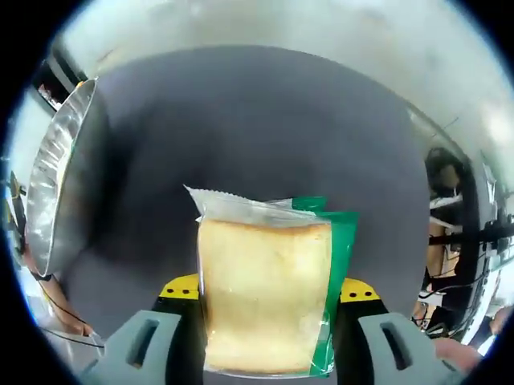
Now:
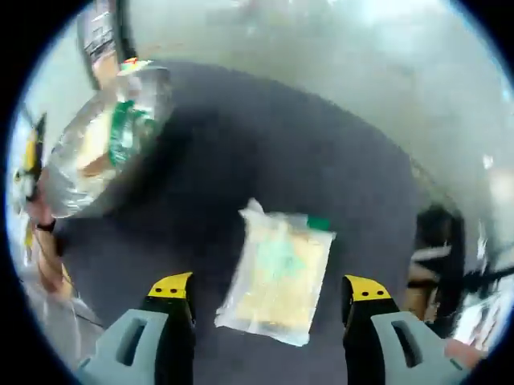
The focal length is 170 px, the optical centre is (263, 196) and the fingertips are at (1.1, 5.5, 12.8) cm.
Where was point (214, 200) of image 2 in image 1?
[172, 204]
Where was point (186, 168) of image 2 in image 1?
[137, 176]
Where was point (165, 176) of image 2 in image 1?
[119, 190]
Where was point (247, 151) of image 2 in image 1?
[202, 137]
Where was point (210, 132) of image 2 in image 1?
[157, 129]
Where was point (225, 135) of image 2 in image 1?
[173, 126]
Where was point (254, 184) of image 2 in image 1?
[215, 173]
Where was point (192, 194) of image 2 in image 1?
[147, 203]
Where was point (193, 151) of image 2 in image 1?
[143, 154]
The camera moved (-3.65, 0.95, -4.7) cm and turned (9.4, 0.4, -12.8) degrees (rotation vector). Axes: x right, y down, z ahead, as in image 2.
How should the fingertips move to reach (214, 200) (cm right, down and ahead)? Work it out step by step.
Match in image 1: (172, 204)
Lens distortion: too large to triangulate
Depth by eye ≈ 20.1 cm
Right of the camera = (x - centre x) · depth / focal length = (214 - 263) · 20.1 / 170 = -5.8 cm
Down from the camera = (y - centre y) · depth / focal length = (200 - 196) · 20.1 / 170 = 0.5 cm
From the fingertips = (right, down, depth) - fingertips = (-5.8, 0.5, 20.1) - (1.1, 5.5, 12.8) = (-6.9, -5.0, 7.3) cm
Is that point where the fingertips would close? no
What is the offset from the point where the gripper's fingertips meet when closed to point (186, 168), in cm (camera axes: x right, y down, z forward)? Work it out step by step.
Match in image 1: (137, 176)
Lens distortion: too large to triangulate
Depth by eye ≈ 21.0 cm
Right of the camera ≈ -10.4 cm
Down from the camera ≈ -3.7 cm
From the fingertips = (right, down, depth) - fingertips = (-10.4, -3.7, 21.0) - (1.1, 5.5, 12.8) = (-11.5, -9.2, 8.2) cm
Is that point where the fingertips would close? no
